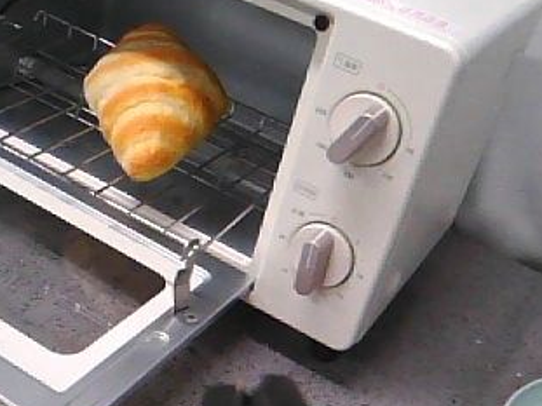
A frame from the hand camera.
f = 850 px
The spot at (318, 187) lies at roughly 17.2 in from the camera.
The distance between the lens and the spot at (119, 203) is 20.2 in.
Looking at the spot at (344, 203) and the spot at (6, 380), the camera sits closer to the spot at (6, 380).
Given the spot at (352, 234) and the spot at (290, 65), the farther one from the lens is the spot at (290, 65).
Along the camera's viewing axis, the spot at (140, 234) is 19.3 in out.
